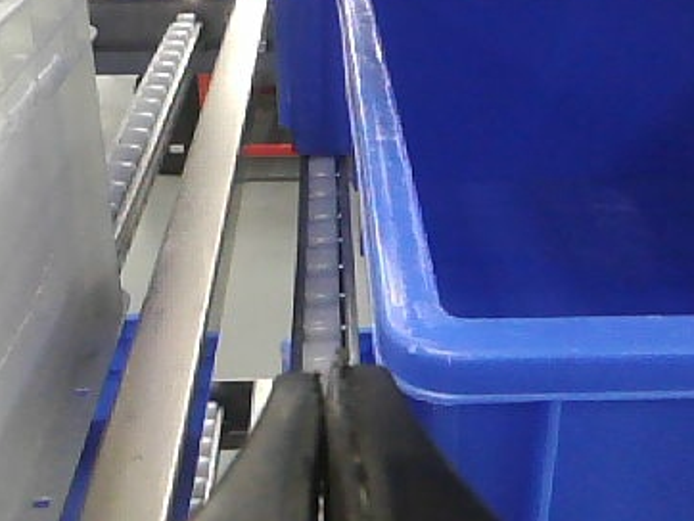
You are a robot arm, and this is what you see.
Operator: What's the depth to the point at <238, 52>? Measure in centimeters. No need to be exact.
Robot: Approximately 99 cm.
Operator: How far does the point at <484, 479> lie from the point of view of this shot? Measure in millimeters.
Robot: Approximately 263 mm.
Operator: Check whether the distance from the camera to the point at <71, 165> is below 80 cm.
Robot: Yes.
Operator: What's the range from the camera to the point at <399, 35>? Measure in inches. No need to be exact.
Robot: Approximately 26 in.
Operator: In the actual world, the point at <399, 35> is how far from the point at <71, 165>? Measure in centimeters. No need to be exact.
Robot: Approximately 29 cm.
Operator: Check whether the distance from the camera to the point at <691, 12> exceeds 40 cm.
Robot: Yes.
